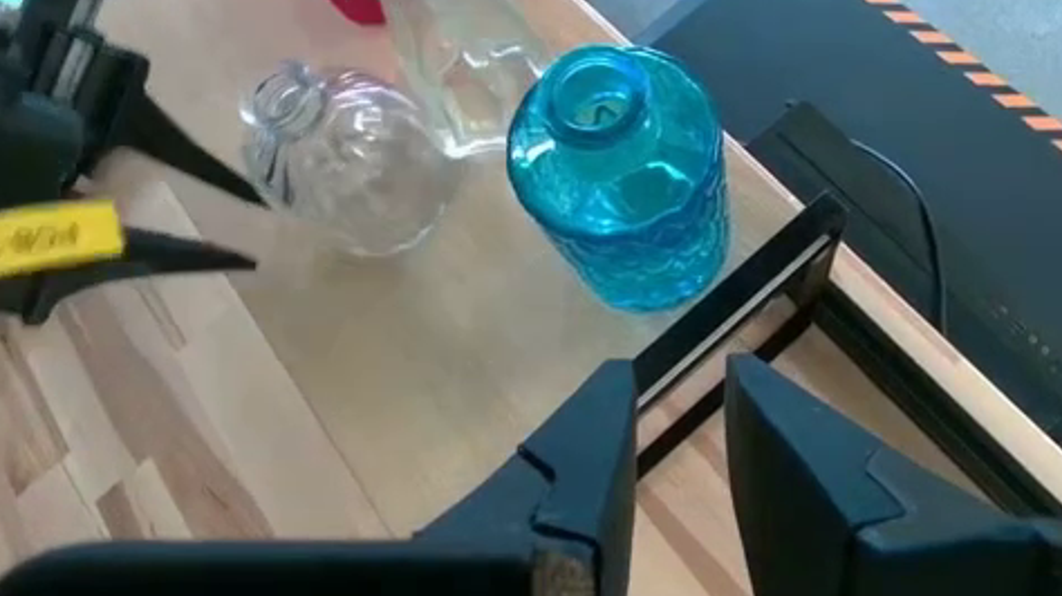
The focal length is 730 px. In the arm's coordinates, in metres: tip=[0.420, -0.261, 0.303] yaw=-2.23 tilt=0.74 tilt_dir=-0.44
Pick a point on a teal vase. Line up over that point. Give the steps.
Teal vase: at (619, 173)
Where the gripper would land: (730, 472)
Offset right in the image ≈ -0.020 m
Offset up in the image ≈ 0.070 m
Image right, in the arm's axes = (cos(yaw), sin(yaw)) = (cos(-2.23), sin(-2.23)) = (-0.612, -0.790)
Image up, in the arm's axes = (-sin(yaw), cos(yaw)) = (0.790, -0.612)
Move = offset right * image right + offset up * image up = -0.020 * (-0.612, -0.790) + 0.070 * (0.790, -0.612) = (0.068, -0.027) m
Goal = tip + move = (0.420, -0.261) + (0.068, -0.027) = (0.488, -0.288) m
Length of the move = sqrt(0.068^2 + (-0.027)^2) = 0.073 m
Lined up already (within 0.02 m)? 0.073 >= 0.02, so no
